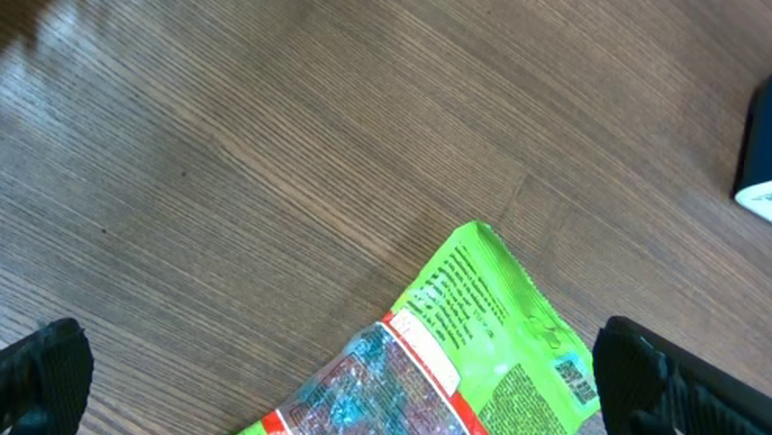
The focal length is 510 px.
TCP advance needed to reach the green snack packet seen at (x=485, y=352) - 12cm
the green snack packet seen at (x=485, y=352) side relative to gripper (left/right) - Right
